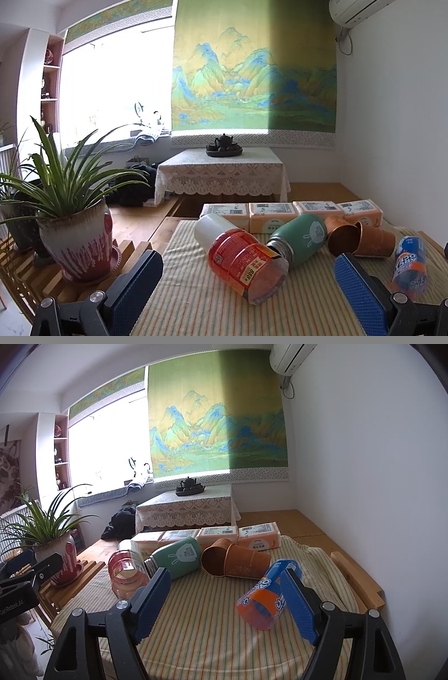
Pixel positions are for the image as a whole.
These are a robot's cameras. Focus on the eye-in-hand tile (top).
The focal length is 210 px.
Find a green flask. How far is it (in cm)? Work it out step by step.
Position in the image: (299, 238)
Edge pixels: (285, 222), (313, 254)
Apparent span = √((313 − 285)² + (254 − 222)²) = 43 px
Actual span ≈ 7.2 cm
Depth = focal length × actual span ÷ apparent span = 210 × 7.2 ÷ 43 = 35.2 cm
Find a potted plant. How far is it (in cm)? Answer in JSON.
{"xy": [74, 230], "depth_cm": 23.5}
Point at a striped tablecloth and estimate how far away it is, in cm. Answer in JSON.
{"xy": [214, 332], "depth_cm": 21.9}
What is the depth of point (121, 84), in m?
2.089
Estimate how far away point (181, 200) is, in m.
1.490
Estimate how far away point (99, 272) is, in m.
0.292
